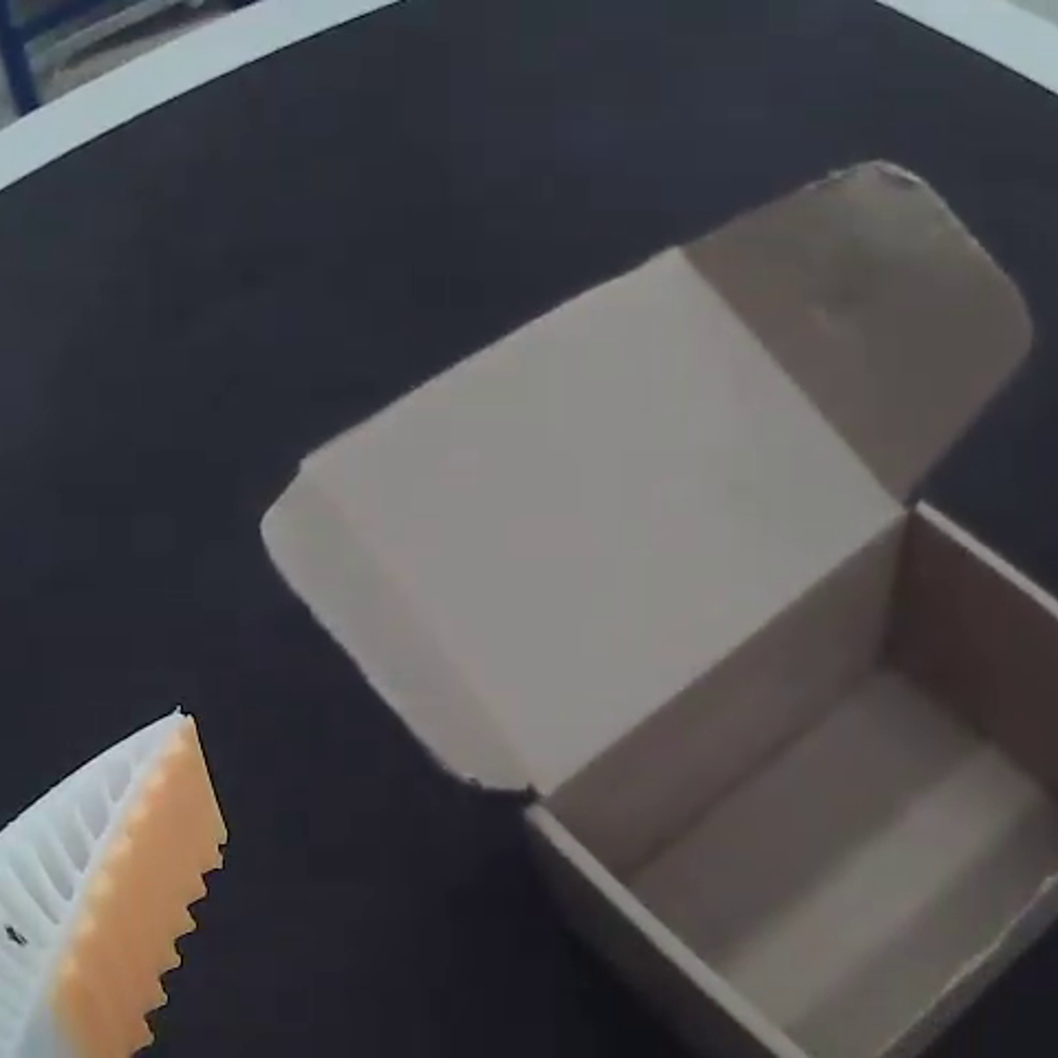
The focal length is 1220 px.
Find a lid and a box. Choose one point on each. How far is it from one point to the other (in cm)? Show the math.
Lid: at (554, 534), depth ≈ 37.5 cm
Box: at (629, 563), depth ≈ 37.7 cm
Offset in the image plane ≈ 2.5 cm
Depth offset = 37.7 − 37.5 = 0.2 cm
Straight-line distance = √(offset in the image plane² + depth offset²) = √(2.5² + 0.2²) = 2.5 cm
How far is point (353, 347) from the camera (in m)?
0.617
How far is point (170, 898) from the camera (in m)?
0.118
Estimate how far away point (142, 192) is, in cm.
74.3
